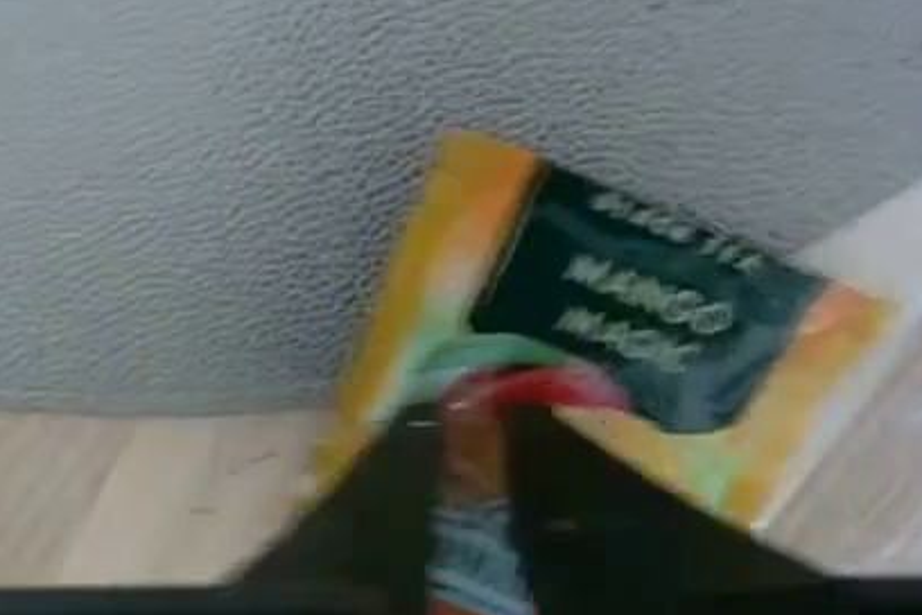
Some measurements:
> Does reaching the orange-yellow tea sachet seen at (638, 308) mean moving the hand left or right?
Right.
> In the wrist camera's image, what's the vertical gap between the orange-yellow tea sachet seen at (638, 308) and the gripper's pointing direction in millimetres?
Up by 23 mm.
